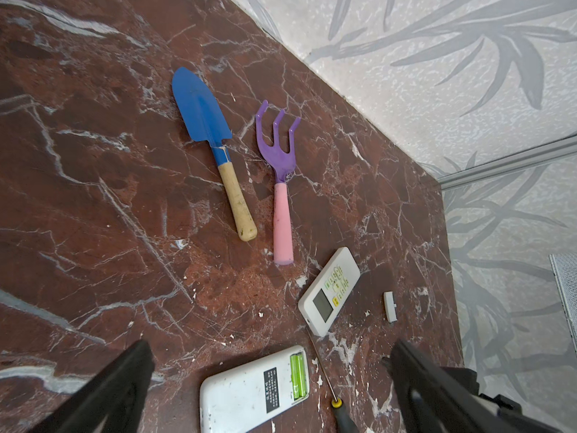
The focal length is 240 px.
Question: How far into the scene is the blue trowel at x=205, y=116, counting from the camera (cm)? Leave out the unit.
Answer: 28.6

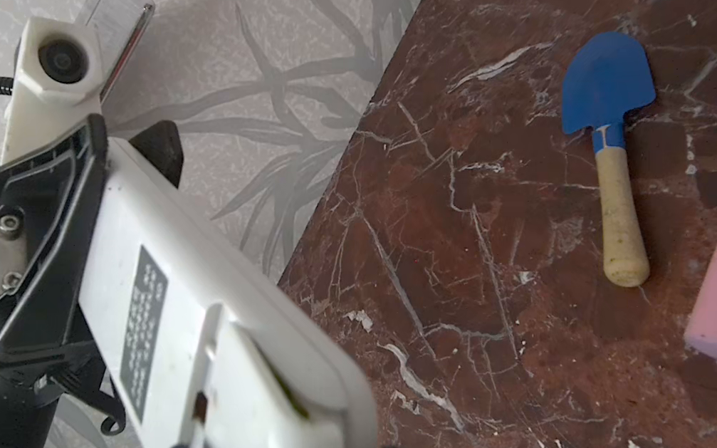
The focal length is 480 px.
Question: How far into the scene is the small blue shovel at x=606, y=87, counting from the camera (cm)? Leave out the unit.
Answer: 39.3

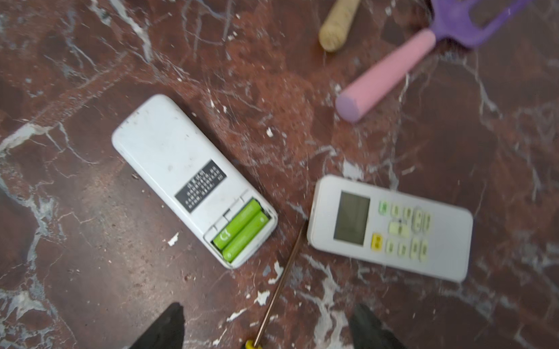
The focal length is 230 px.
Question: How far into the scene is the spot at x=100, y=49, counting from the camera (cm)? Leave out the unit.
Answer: 18.4

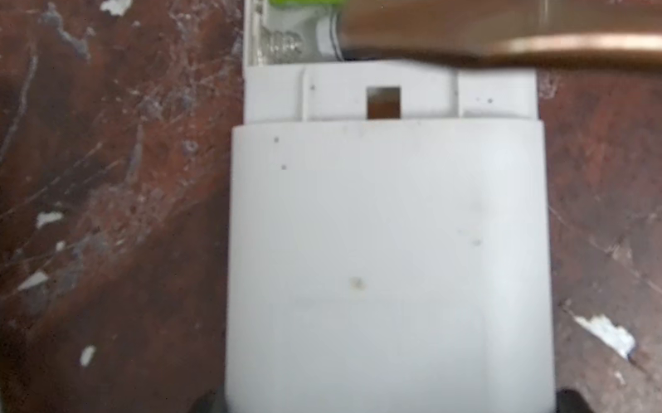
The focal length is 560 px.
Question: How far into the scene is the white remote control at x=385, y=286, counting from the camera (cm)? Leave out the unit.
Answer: 8.9

